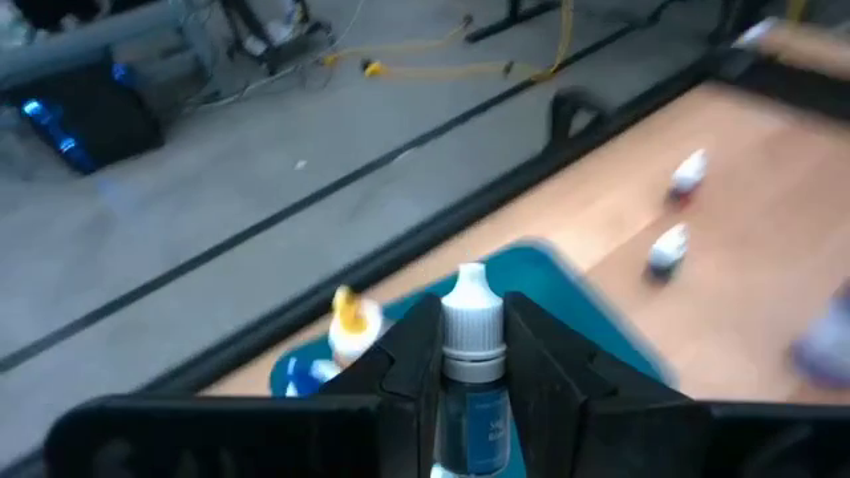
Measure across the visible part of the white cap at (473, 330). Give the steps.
Physical size ≈ 2.8 cm
Endpoints: (472, 263), (475, 382)
Size in pixels = sqrt((475 - 472)^2 + (382 - 263)^2) = 119 px
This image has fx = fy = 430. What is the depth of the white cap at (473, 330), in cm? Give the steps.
Distance = focal length * physical size / size in pixels = 430 * 2.8 / 119 = 10.1 cm
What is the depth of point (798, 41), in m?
0.502
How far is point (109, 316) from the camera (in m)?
1.489
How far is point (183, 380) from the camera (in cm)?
30.4
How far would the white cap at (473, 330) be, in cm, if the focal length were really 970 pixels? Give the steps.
Distance = focal length * physical size / size in pixels = 970 * 2.8 / 119 = 22.8 cm
